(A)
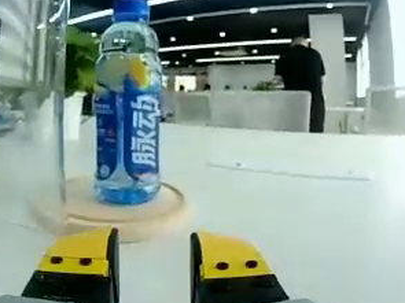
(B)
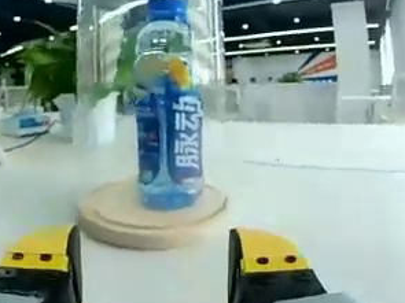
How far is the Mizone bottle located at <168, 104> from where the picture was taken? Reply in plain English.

The distance from the camera to the Mizone bottle located at <168, 104> is 26.0 cm.

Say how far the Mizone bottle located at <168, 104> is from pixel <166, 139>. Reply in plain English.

The real-world distance between the Mizone bottle located at <168, 104> and pixel <166, 139> is approximately 3.2 cm.

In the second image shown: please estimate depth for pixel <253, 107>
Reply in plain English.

The photo places pixel <253, 107> at a depth of 126.9 cm.

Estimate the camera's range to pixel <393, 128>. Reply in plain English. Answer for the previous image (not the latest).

Pixel <393, 128> sits 181.8 cm from the camera.

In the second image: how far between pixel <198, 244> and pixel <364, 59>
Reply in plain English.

Straight-line distance, pixel <198, 244> to pixel <364, 59>: 497.2 cm.

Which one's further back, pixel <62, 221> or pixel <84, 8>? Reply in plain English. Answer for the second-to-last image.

Of pixel <62, 221> and pixel <84, 8>, the one farther from the camera is pixel <84, 8>.

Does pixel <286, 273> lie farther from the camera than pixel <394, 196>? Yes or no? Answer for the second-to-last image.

No

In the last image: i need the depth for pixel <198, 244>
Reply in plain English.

Pixel <198, 244> lies at roughly 24.5 cm from the camera.

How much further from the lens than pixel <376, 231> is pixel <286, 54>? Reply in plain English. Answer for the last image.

The camera's distance to pixel <286, 54> is greater than its distance to pixel <376, 231> by 444.5 cm.

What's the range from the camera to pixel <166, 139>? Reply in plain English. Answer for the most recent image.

The z-distance from the camera to pixel <166, 139> is 26.8 cm.

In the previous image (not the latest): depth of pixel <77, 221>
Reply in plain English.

Measured from the camera, pixel <77, 221> is 23.7 cm away.

